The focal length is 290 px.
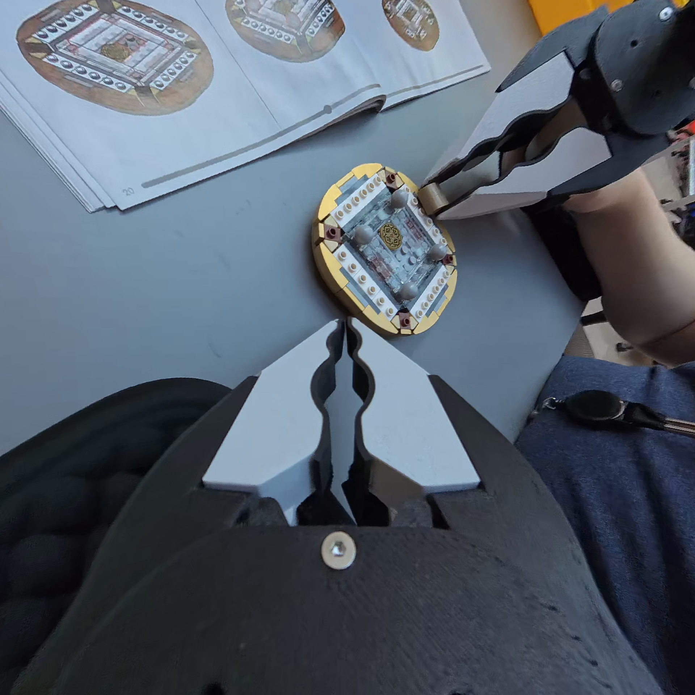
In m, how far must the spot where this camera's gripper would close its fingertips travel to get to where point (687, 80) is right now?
0.236

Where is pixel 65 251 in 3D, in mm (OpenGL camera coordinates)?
(-106, 36, -110)

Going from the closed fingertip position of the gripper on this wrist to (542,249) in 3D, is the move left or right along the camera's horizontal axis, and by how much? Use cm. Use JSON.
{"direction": "right", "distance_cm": 20.8}

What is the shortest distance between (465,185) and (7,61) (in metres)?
0.268

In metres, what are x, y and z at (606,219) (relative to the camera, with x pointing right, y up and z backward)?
(0.245, 0.120, -0.275)

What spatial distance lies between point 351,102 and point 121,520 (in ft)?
0.730

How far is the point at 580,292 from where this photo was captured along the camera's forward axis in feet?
1.085

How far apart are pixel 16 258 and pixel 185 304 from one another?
0.054 metres

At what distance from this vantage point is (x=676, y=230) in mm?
2711

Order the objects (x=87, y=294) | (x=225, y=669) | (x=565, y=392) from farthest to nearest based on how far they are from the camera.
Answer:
(x=565, y=392) → (x=87, y=294) → (x=225, y=669)

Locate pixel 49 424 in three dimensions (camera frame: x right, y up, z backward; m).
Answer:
(-0.104, -0.027, -0.102)

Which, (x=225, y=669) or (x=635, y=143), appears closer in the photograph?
(x=225, y=669)

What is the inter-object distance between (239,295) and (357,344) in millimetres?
64

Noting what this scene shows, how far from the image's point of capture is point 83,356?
0.108m

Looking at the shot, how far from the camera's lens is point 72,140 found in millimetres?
115

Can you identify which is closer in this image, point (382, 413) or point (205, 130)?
point (382, 413)

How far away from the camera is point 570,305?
1.066ft

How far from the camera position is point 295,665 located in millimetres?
39

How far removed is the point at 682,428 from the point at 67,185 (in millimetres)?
343

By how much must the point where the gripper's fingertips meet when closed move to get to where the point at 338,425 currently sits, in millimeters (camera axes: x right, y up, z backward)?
(-4, -57, -6)

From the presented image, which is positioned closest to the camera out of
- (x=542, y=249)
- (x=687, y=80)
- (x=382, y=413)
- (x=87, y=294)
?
(x=382, y=413)

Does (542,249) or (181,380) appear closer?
(181,380)

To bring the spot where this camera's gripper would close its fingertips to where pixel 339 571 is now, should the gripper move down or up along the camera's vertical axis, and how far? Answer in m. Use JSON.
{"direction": "down", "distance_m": 0.051}

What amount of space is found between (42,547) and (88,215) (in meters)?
0.115

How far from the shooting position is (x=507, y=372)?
0.247 metres

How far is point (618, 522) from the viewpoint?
16.7cm

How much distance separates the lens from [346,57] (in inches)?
6.87
